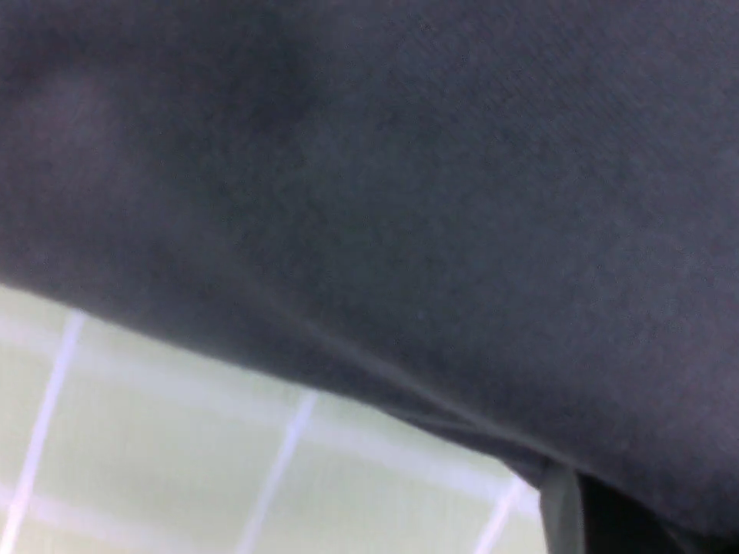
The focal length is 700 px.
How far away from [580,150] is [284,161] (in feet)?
0.144

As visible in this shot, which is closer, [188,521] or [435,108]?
[435,108]

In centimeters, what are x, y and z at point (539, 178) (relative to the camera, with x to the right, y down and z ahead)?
(2.5, -1.5, 10.4)

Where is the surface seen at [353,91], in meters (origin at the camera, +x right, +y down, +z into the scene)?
(-0.002, -0.028, 0.105)

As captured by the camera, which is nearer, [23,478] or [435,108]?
[435,108]

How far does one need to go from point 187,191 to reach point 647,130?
6.9 centimetres

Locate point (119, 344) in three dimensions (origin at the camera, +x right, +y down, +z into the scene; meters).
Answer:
(-0.047, 0.013, 0.131)

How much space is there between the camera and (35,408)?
0.135 meters

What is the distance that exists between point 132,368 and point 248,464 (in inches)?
1.17

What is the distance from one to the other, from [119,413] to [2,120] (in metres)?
0.058

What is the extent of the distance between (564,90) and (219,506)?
0.102m

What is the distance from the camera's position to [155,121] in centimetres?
10.7

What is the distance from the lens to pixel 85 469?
13.9 centimetres

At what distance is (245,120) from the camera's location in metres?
0.107

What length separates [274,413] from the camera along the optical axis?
135 millimetres

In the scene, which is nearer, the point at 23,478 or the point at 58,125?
the point at 58,125

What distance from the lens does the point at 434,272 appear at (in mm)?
105

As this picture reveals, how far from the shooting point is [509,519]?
0.462 feet

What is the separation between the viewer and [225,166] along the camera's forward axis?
107 millimetres

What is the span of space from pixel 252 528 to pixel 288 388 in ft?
0.107

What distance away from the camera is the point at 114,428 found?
5.37 inches
